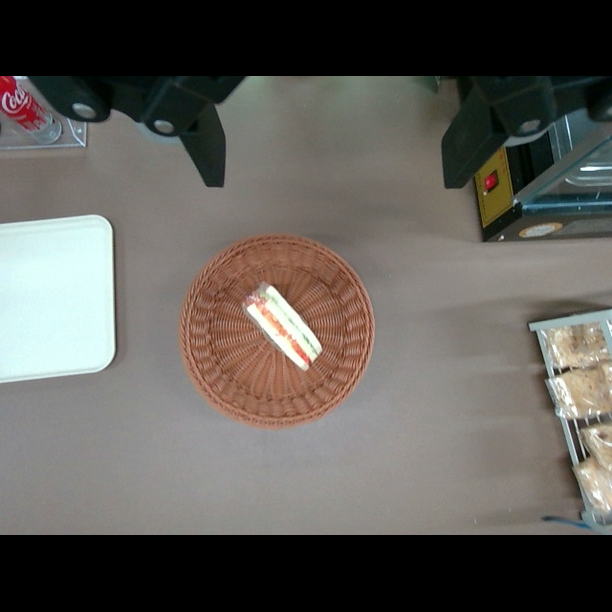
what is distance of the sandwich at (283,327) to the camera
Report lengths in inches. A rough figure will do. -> 20 inches
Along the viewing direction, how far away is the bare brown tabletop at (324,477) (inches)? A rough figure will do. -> 22 inches
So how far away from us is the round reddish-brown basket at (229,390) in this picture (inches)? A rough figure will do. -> 22 inches
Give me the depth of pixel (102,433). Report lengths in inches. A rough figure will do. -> 23 inches
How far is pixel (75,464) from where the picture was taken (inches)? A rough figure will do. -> 22 inches
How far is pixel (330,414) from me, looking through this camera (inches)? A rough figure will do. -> 23 inches
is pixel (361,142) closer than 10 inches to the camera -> No
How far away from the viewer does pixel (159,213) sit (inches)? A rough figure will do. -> 25 inches
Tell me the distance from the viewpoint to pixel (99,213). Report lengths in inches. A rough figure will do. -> 25 inches
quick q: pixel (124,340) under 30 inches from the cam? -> Yes
